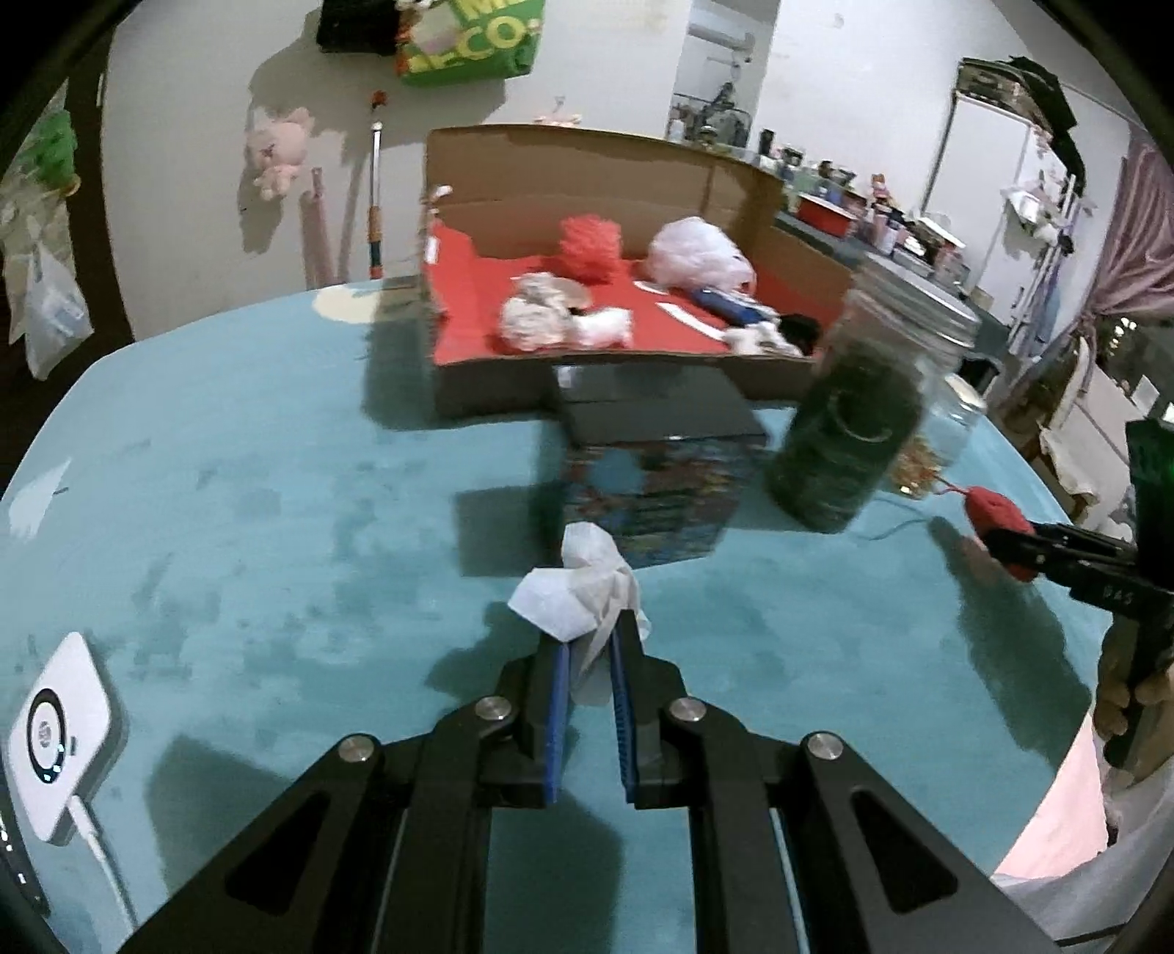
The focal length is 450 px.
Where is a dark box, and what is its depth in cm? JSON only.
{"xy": [653, 456], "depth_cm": 12.3}
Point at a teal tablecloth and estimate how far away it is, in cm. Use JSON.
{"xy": [256, 513], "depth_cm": 15.5}
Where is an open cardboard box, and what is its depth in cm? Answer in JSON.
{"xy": [587, 167], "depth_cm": 32.2}
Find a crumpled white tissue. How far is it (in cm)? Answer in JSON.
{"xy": [580, 586], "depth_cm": 11.1}
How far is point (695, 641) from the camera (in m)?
0.150
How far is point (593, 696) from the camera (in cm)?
11.3
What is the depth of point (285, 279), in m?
0.942
